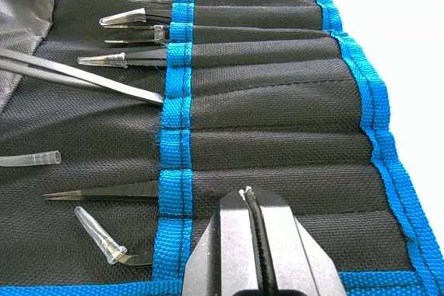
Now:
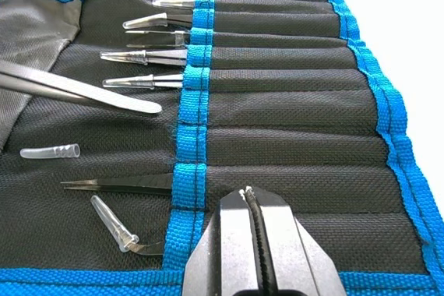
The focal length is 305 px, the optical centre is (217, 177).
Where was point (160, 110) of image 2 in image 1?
moved
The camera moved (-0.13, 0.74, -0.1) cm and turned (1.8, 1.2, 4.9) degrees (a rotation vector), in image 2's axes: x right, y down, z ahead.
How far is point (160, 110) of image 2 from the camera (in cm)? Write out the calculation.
In image 1: it moved, so can't triangulate
Depth by eye: about 12.7 cm
